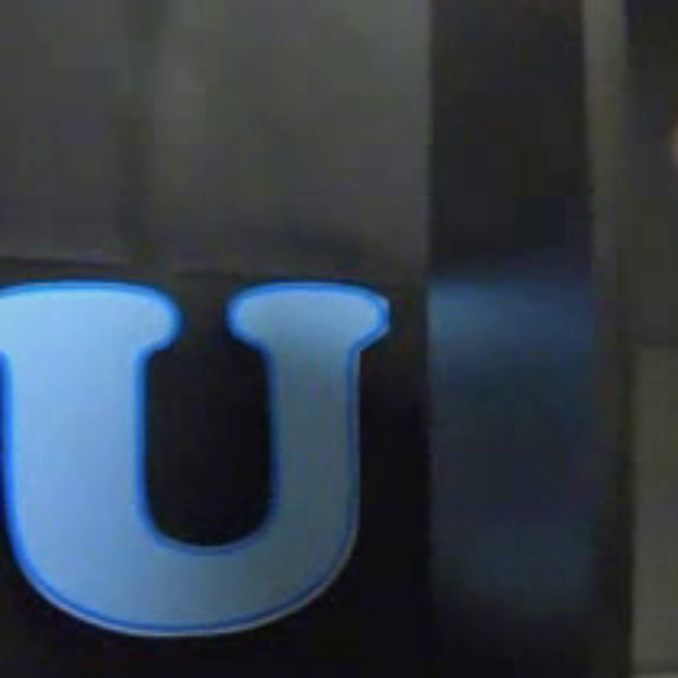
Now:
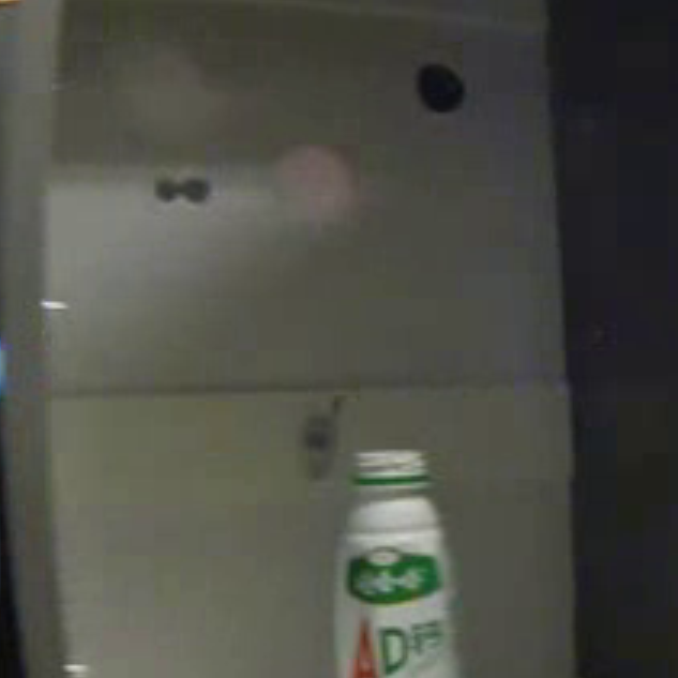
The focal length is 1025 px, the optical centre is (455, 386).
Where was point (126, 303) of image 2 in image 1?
hidden
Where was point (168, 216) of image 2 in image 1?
hidden
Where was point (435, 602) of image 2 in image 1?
out of view
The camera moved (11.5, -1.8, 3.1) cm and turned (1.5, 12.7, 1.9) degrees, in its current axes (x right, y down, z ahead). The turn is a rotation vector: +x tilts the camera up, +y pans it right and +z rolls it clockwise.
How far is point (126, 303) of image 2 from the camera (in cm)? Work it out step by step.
Same point in image 1: hidden, so can't triangulate
Estimated depth ≈ 61.2 cm
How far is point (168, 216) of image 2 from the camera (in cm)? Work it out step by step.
Same point in image 1: hidden, so can't triangulate
Estimated depth ≈ 62.5 cm
